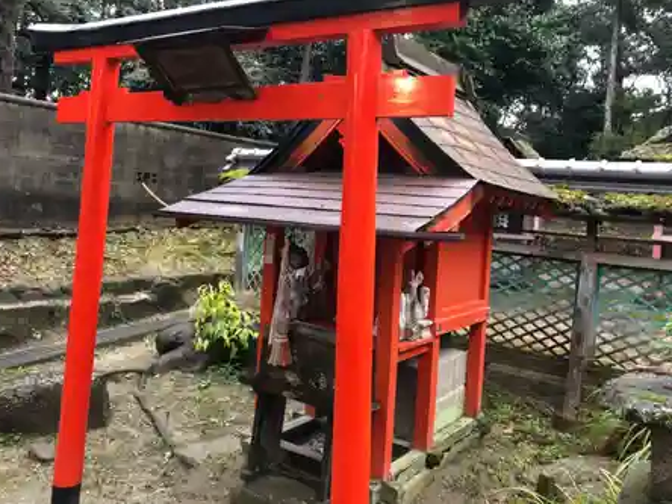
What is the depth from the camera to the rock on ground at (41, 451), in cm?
537.1
